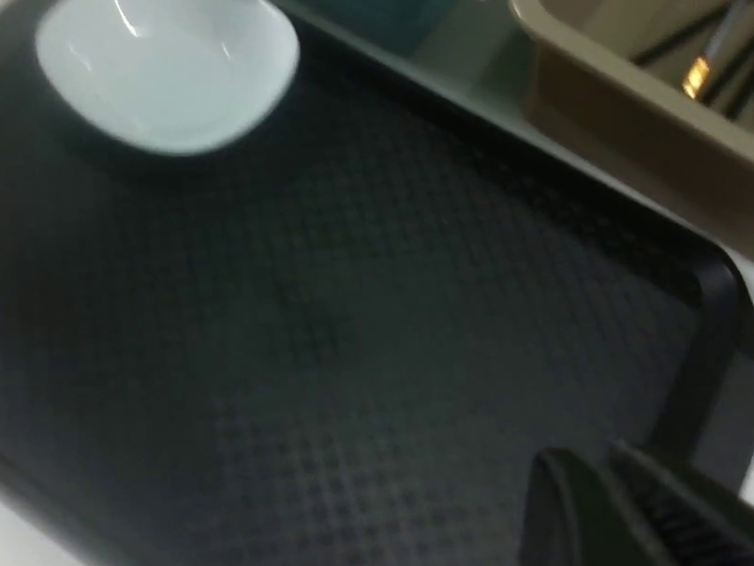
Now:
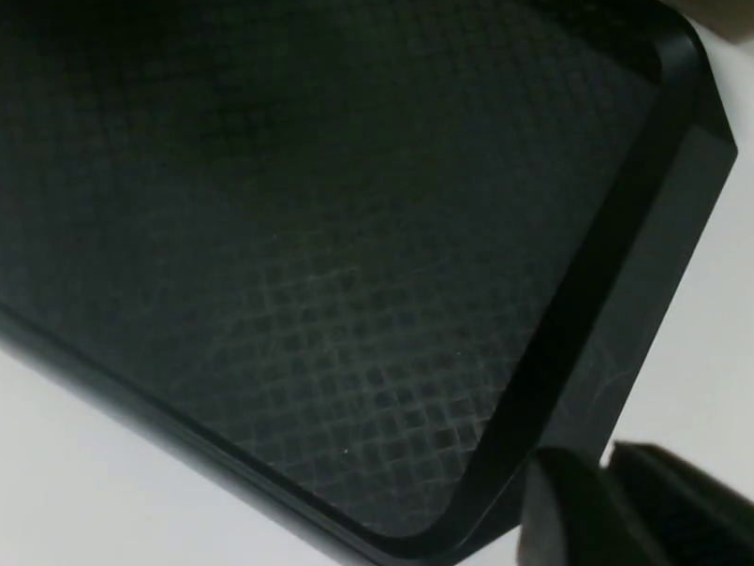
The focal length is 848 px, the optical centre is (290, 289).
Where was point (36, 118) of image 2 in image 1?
[120, 333]
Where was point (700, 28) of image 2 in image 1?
[735, 255]
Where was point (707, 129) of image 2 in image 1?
[750, 355]
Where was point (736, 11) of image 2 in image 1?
out of view
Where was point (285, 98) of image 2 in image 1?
[346, 316]
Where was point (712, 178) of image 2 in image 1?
out of view
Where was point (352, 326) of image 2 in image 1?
[411, 539]
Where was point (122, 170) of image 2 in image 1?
[196, 381]
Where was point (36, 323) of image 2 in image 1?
[110, 529]
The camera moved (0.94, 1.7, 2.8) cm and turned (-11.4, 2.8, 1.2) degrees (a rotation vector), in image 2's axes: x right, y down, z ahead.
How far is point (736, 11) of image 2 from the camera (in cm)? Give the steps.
Same point in image 1: out of view, so can't triangulate
Depth ≈ 40.8 cm
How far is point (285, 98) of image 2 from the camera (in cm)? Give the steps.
Same point in image 1: (346, 316)
Lens distortion: small
Without the rotation = (346, 316) rotated by (11.4, -2.8, -1.2) degrees = (304, 145)
Parallax in y = 145 − 98 = 47 px
Pixels from centre = 145 − 289 = -144 px
Depth = (focal length × move down − pixels from centre × move ahead) / parallax = (848 × 1.7 − (-144) × 2.8) / 47 = (1441.6 − (-403.2)) / 47 = 1844.8 / 47 = 39.3 cm
